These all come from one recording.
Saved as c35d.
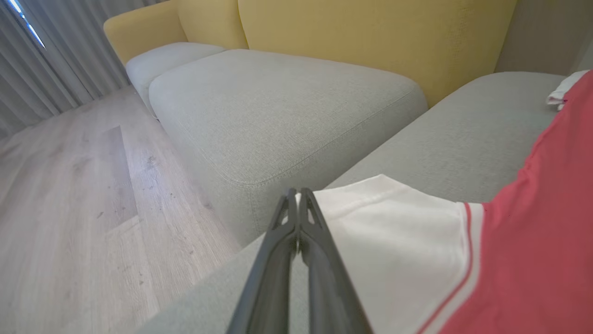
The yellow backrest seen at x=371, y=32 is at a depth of 64 centimeters.
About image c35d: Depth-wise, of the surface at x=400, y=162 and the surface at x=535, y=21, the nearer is the surface at x=400, y=162.
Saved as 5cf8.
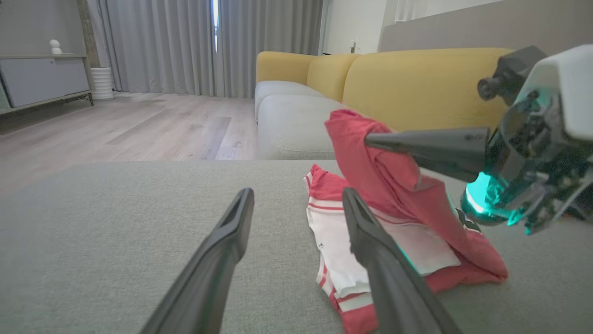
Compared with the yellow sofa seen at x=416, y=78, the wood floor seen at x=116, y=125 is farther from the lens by 88 centimeters.
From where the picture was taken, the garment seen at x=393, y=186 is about 19 centimeters away.
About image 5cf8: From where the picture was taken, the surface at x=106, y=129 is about 166 centimeters away.
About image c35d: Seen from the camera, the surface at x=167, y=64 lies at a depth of 119 centimeters.
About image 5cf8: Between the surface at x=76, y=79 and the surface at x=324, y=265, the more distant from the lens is the surface at x=76, y=79.
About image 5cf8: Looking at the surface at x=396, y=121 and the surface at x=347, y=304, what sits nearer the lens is the surface at x=347, y=304.
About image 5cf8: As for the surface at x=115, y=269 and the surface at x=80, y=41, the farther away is the surface at x=80, y=41.
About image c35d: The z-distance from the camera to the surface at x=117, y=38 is 180 centimeters.
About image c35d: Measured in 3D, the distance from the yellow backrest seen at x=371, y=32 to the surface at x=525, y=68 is 48 centimeters.
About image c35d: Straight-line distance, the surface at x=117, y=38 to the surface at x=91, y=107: 85 centimeters.
